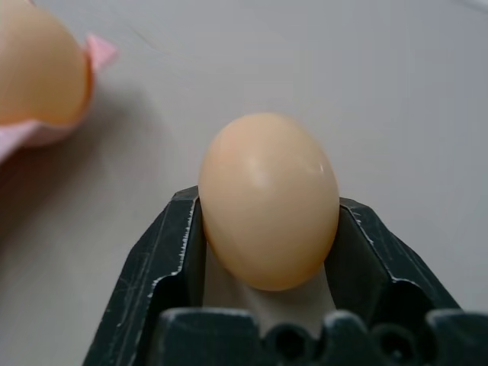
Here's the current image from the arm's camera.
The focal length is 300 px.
Can you estimate how wide the egg located at column 268, row 190 actually is? Answer: 0.036 m
Give me the range from the camera to the egg located at column 268, row 190. Answer: 0.072 m
